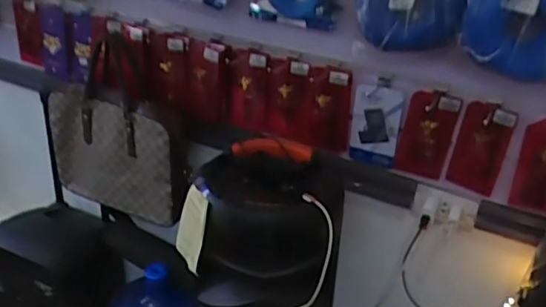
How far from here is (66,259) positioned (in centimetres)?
133.7

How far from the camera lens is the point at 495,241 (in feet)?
3.58

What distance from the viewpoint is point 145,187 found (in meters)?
1.17

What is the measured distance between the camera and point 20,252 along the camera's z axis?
1.28m

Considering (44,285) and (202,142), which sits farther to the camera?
(44,285)

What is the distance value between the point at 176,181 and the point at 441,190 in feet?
1.72

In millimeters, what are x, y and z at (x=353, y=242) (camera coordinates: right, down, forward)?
(161, 177, 1122)

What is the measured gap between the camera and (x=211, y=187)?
919mm

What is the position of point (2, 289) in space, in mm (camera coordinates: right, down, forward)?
(-675, 340, 1403)

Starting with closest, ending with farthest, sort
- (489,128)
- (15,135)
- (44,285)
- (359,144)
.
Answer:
(489,128), (359,144), (44,285), (15,135)

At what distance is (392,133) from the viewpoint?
108.8 centimetres

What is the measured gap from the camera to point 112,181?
1.20 meters

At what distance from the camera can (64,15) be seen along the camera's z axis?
3.454 ft

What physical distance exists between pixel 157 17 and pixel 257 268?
0.48 meters

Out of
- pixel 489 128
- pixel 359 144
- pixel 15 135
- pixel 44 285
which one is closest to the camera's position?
pixel 489 128

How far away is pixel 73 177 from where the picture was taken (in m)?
1.23

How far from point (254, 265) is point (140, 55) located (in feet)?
1.41

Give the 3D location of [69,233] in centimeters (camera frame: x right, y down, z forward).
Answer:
(-48.9, 19.3, 134.9)

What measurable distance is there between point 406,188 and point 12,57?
885mm

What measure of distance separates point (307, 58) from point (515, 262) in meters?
0.57

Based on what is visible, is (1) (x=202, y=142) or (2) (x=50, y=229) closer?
(1) (x=202, y=142)

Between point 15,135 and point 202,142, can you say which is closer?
point 202,142

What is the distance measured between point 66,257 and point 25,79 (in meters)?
0.43
